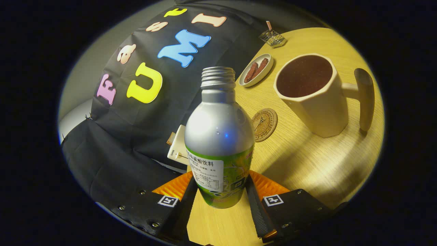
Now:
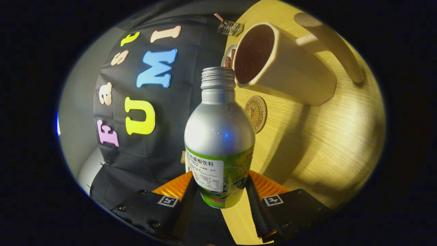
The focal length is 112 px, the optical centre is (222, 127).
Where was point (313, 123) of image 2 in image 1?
[313, 150]
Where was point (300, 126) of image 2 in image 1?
[301, 149]
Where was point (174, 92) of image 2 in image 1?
[188, 74]
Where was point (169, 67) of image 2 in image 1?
[195, 50]
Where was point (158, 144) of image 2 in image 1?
[150, 117]
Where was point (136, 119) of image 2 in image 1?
[140, 85]
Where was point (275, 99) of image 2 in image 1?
[288, 118]
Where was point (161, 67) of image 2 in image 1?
[189, 48]
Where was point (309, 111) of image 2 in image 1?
[314, 140]
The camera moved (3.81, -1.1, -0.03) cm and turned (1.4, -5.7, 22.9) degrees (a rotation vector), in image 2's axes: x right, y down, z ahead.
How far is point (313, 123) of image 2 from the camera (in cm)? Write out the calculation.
Same point in image 1: (313, 150)
Lens distortion: too large to triangulate
Depth by eye ≈ 11.1 cm
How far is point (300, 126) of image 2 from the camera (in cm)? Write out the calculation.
Same point in image 1: (301, 149)
Lens distortion: too large to triangulate
Depth by eye ≈ 13.3 cm
